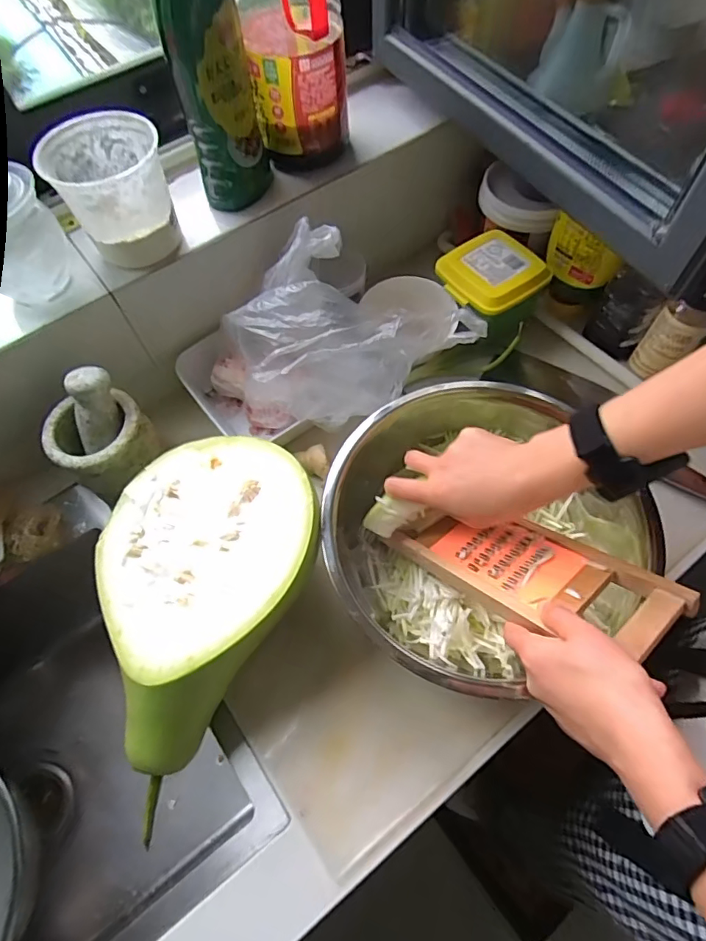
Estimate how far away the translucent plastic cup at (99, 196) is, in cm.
51.8
